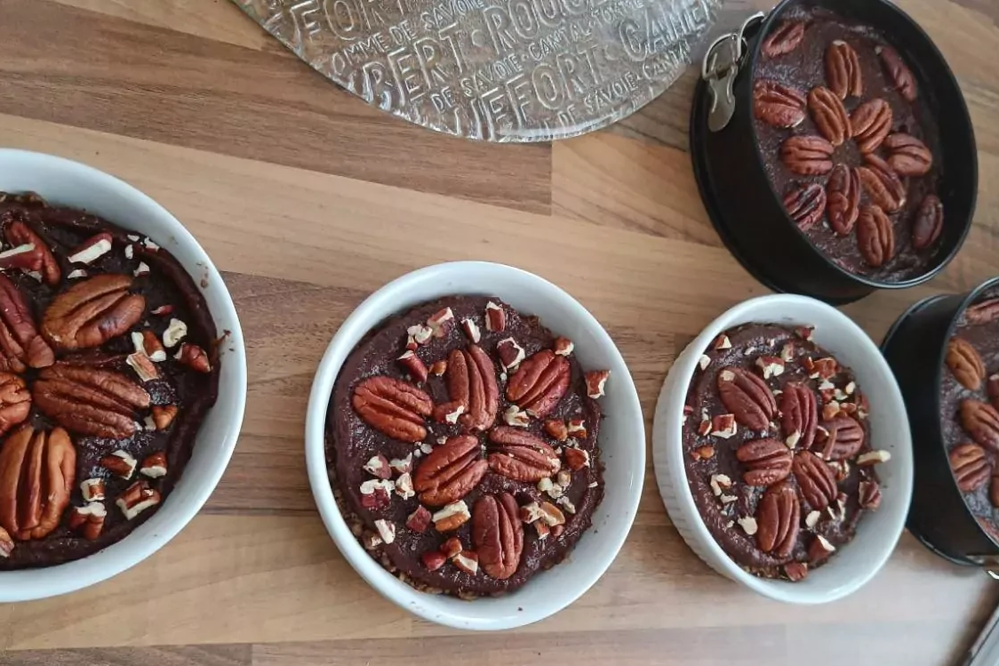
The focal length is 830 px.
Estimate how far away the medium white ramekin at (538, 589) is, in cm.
30.9
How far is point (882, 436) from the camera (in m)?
0.365
